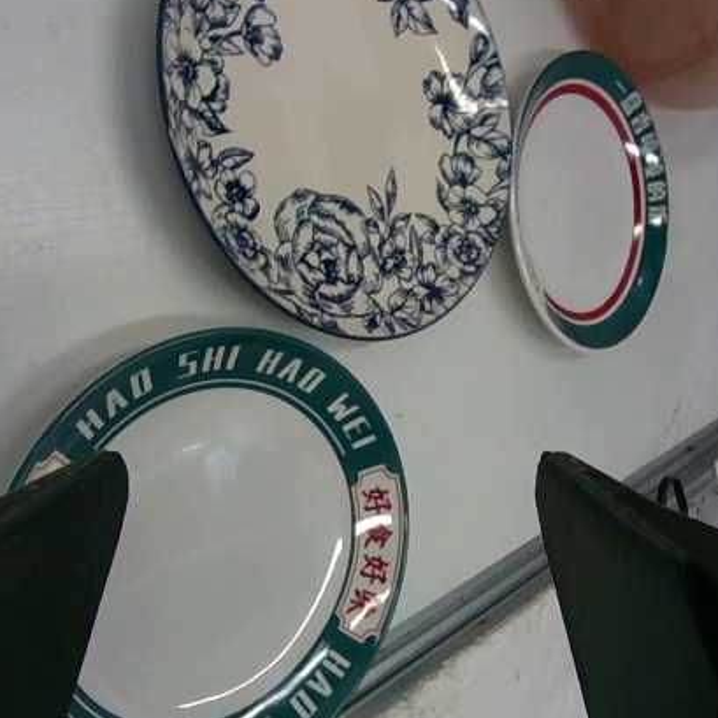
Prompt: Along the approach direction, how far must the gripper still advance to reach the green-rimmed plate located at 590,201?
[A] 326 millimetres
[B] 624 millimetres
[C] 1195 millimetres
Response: A

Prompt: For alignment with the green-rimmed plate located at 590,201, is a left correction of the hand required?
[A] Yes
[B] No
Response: B

